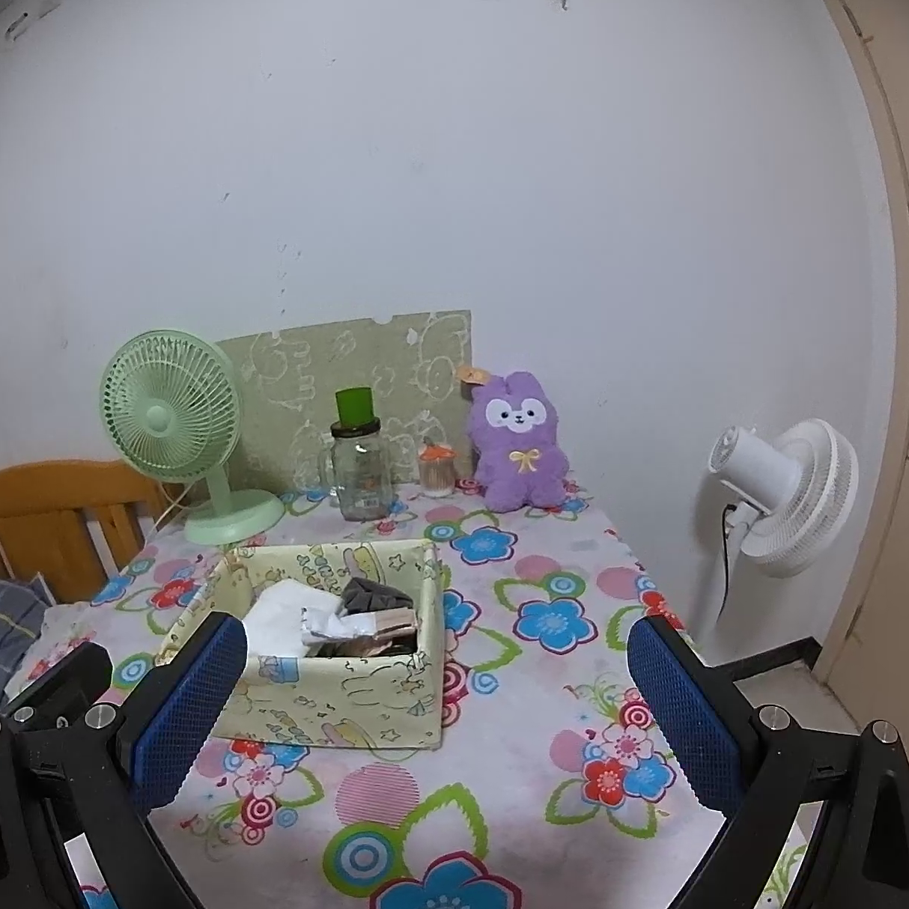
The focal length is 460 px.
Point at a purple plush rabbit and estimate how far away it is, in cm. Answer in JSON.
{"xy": [518, 441], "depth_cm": 65.0}
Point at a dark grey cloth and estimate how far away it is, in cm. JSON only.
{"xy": [376, 594], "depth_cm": 37.4}
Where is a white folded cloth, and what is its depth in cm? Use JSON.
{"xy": [282, 621], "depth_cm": 33.5}
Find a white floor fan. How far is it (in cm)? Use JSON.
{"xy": [780, 490], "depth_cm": 60.5}
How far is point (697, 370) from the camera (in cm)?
73.3
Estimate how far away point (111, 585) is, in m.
0.53
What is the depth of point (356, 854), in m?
0.22
